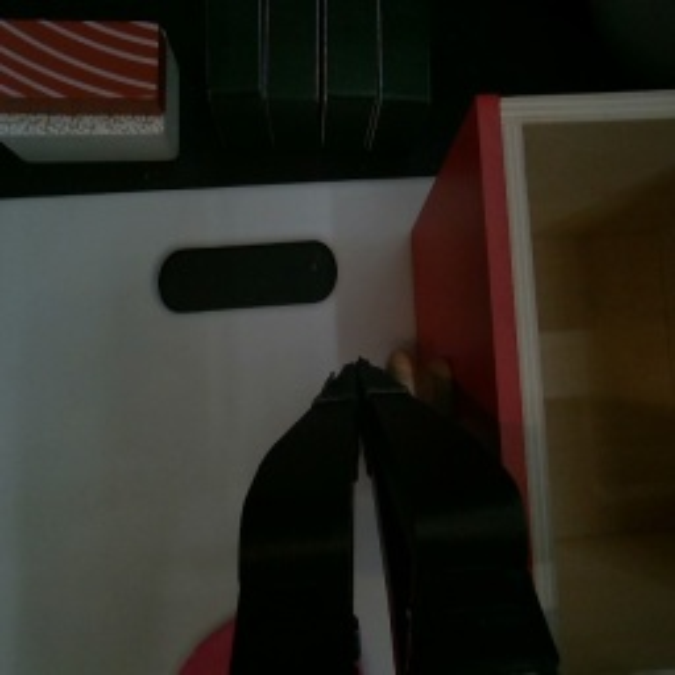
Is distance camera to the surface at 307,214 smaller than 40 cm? Yes.
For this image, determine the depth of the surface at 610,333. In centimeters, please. 19.0 cm.
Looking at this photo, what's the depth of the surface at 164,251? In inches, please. 7.0 in.
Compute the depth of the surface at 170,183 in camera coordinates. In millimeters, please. 184 mm.
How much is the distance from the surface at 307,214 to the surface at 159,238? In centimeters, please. 6.4 cm.
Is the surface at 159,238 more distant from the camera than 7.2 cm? Yes.
